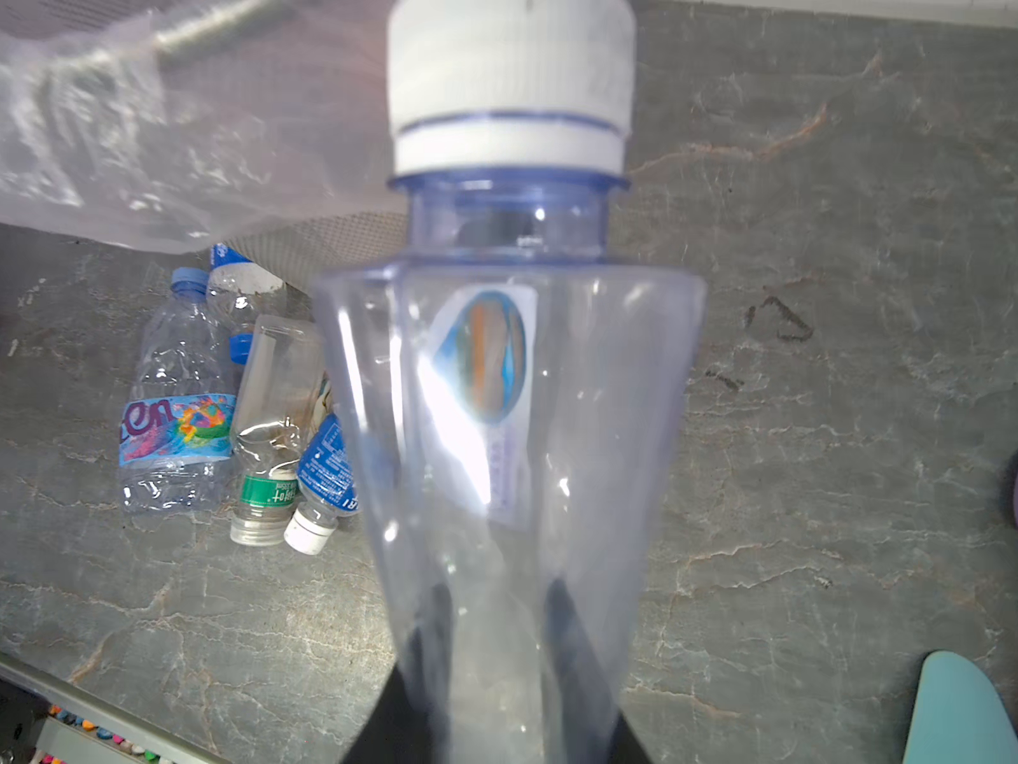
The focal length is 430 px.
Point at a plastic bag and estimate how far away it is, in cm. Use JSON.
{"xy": [169, 131], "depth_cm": 10.8}
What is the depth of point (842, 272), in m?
0.345
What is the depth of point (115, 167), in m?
0.112
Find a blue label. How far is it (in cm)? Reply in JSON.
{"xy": [326, 481], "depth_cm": 29.7}
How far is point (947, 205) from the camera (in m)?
0.346
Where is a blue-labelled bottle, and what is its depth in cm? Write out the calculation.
Location: (177, 415)
Edges: (172, 509), (184, 268)
Span in pixels = sqrt((184 - 172)^2 + (509 - 268)^2) = 241 px
Real span: about 19.6 cm
Distance = focal length * real span / span in pixels = 430 * 19.6 / 241 = 35.0 cm
